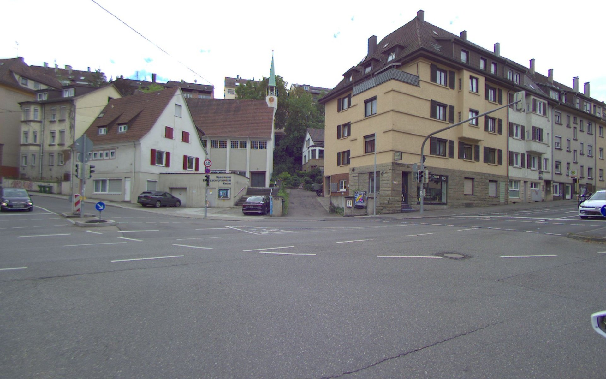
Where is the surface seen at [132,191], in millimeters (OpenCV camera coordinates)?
(-17403, -44, 31272)

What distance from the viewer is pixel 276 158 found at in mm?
64098

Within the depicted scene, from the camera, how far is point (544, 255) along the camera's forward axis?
7.32 meters

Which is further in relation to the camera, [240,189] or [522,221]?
[240,189]

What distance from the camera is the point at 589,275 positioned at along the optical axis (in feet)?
18.8

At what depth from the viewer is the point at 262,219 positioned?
1886 cm

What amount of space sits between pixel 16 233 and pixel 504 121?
3864 centimetres

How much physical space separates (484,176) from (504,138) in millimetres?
5381

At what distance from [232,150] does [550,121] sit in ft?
141

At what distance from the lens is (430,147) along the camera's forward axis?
2649 centimetres

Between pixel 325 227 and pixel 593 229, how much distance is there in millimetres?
9628

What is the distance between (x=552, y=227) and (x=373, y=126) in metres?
15.6

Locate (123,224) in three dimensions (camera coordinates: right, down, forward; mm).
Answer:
(-8176, 1403, 14014)

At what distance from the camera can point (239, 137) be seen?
1931 inches

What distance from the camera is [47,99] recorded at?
133ft

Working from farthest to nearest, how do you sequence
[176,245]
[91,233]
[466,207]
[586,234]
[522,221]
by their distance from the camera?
[466,207], [522,221], [91,233], [586,234], [176,245]

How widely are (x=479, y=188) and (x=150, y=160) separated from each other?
109 feet

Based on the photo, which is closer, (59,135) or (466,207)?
(466,207)

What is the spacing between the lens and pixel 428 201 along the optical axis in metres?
26.3

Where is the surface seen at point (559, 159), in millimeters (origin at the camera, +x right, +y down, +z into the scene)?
(31707, -3805, 38818)

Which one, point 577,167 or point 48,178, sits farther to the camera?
point 577,167

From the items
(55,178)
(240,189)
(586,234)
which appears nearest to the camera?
(586,234)

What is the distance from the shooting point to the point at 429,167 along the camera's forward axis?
2631 cm
